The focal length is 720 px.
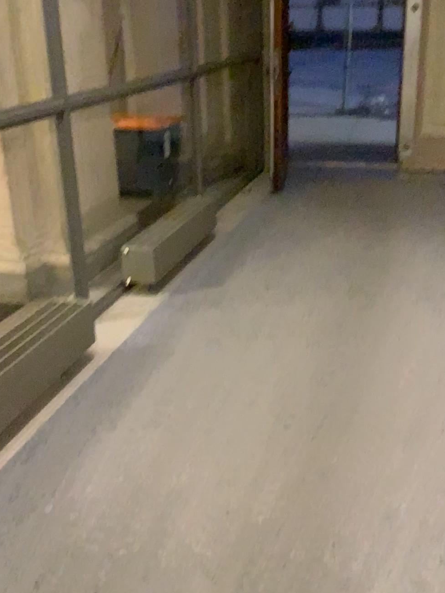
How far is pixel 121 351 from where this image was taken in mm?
3308

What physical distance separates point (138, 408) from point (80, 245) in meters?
1.30

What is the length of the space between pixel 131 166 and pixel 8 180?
35.6 inches

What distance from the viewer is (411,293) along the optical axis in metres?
3.81

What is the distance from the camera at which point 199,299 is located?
381 cm

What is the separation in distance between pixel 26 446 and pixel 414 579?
1406mm

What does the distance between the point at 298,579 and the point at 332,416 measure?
33.2 inches

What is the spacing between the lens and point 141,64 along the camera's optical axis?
15.7 ft

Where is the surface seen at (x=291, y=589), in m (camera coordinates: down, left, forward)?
(0.79, -0.19, 1.98)

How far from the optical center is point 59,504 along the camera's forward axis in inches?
92.3

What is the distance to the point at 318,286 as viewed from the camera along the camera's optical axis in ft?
12.9

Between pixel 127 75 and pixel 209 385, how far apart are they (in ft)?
8.40

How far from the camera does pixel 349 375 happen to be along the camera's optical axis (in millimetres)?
3048

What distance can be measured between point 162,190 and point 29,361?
94.2 inches

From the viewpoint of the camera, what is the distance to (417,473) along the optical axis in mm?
2422

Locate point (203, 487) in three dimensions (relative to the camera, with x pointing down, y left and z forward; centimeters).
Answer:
(62, 6, 240)

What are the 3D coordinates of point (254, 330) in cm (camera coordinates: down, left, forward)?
(16, -15, 346)

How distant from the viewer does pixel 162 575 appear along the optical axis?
6.71ft
